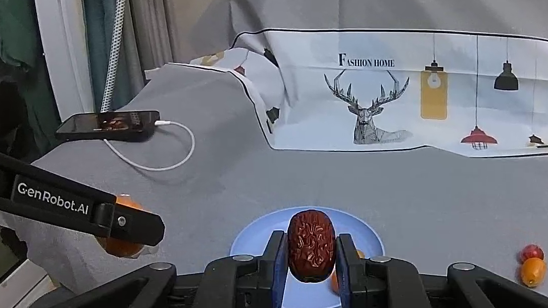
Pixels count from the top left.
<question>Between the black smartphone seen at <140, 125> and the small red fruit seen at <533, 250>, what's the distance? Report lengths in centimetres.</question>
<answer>About 56.2 centimeters apart.</answer>
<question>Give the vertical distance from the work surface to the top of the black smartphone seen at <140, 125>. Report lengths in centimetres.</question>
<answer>Its top is 19.0 centimeters up.</answer>
